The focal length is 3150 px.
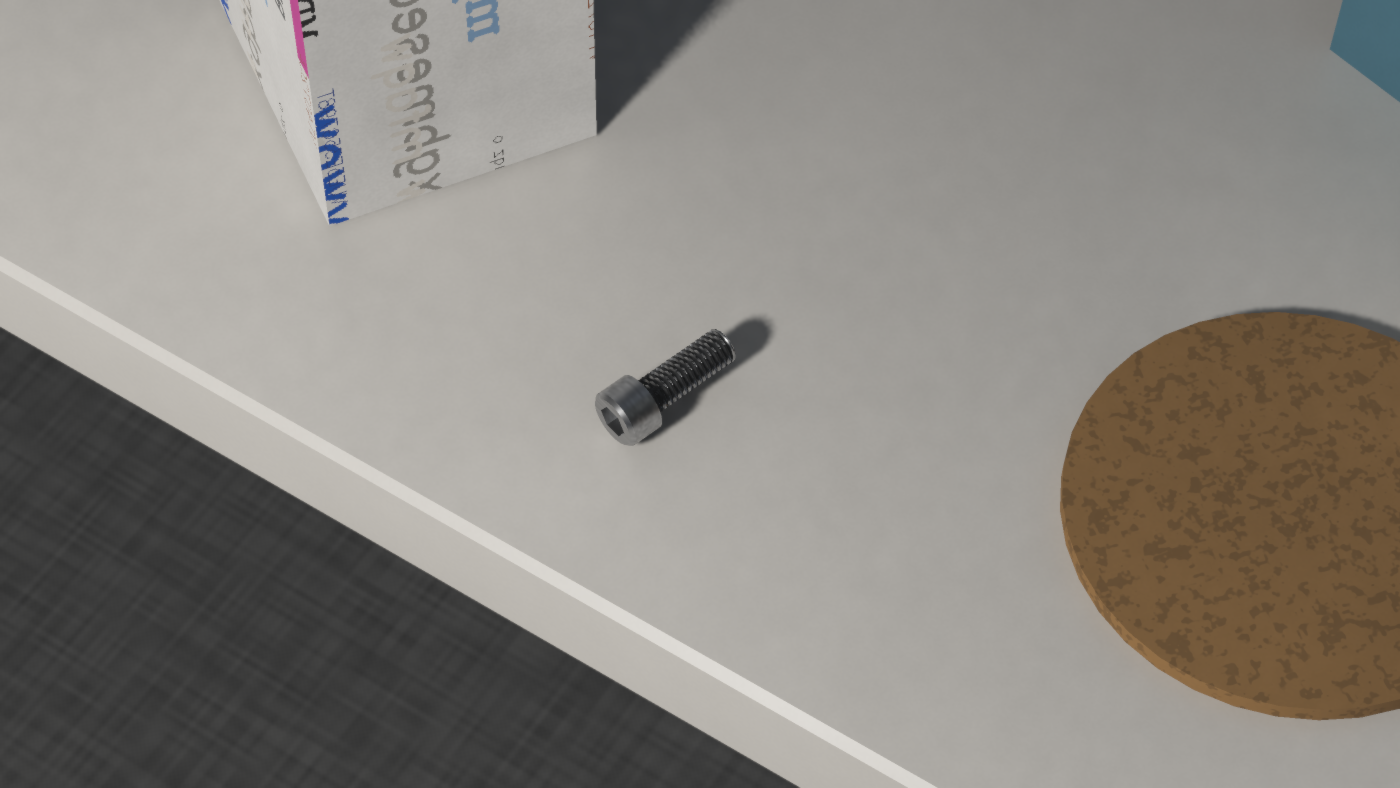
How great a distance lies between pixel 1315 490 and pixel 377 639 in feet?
3.44

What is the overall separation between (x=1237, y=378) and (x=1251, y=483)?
2.5cm

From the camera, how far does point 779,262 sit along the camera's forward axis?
25.44 inches

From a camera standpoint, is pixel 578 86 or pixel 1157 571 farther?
pixel 578 86

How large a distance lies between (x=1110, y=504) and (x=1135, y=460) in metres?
0.01

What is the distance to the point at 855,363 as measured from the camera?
632 millimetres

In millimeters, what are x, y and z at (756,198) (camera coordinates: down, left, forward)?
(-41, -12, 656)

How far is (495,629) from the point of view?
1617 millimetres

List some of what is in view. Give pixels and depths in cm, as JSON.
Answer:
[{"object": "bolt", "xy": [660, 388], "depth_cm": 61.6}]

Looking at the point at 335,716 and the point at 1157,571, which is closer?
the point at 1157,571

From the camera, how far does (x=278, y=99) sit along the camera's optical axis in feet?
2.15

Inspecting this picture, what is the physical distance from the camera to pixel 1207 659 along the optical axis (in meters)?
0.59

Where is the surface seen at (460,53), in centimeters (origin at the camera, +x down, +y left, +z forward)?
(-6.8, 4.8, 62.4)

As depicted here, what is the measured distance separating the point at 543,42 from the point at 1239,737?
0.637 feet

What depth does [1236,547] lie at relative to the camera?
1.980 feet

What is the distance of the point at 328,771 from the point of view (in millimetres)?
1569

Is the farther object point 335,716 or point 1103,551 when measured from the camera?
point 335,716

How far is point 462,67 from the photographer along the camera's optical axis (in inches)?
24.72
